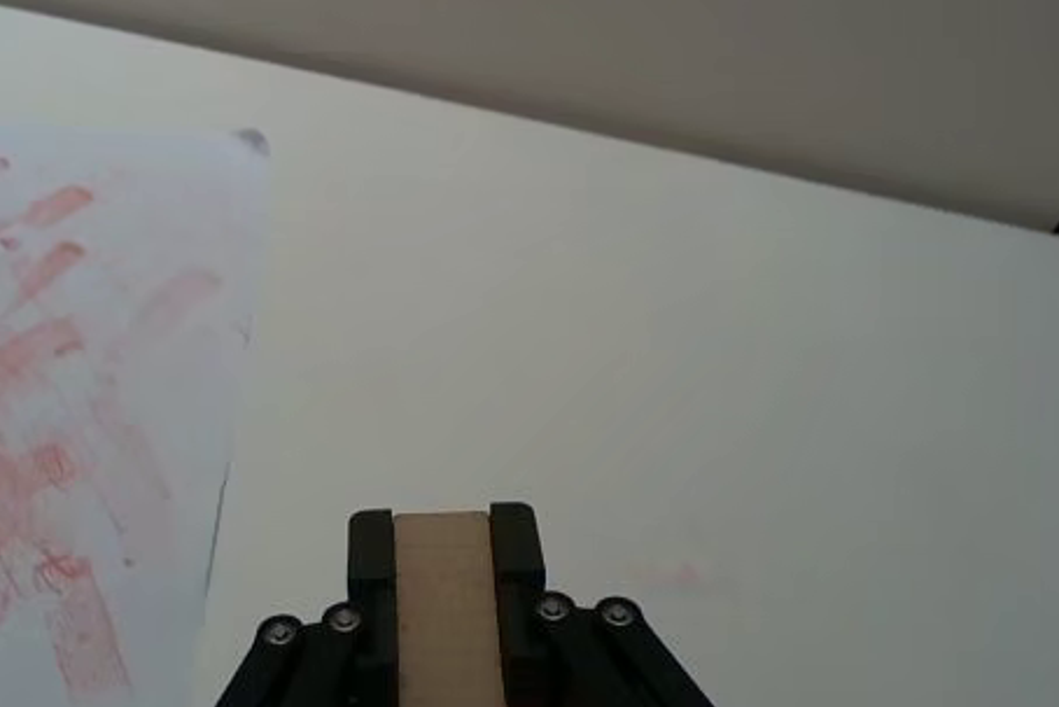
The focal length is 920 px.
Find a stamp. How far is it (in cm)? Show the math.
Position in the image: (449, 617)
Opposite edges: (398, 619), (496, 616)
Span in pixels = sqrt((496 - 398)^2 + (619 - 616)^2) = 98 px
Actual span ≈ 1.6 cm
Distance = focal length * actual span / span in pixels = 920 * 1.6 / 98 = 15.0 cm
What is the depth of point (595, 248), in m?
0.31
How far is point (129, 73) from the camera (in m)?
0.34
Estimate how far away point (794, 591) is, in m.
0.24
